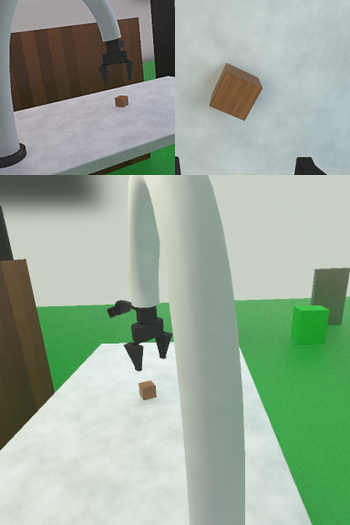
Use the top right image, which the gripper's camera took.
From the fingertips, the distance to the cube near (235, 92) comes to 0.067m.
